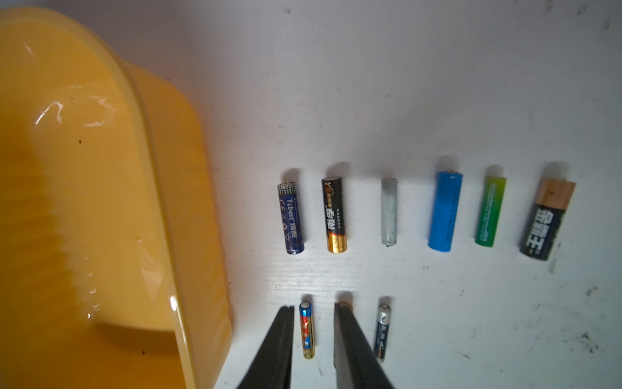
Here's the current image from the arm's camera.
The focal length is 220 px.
How much distance separates the camera from the black-and-copper battery at pixel (331, 184) in cm? Roughly is fine.
Around 14 centimeters
Which side would I find the black-and-copper battery at pixel (331, 184) on relative to my fingers, left or right?
Right
Relative to the claw's center line in the wrist camera, how far up or down is the black-and-copper battery at pixel (331, 184) in cm? Roughly is fine.
Up by 3 centimeters
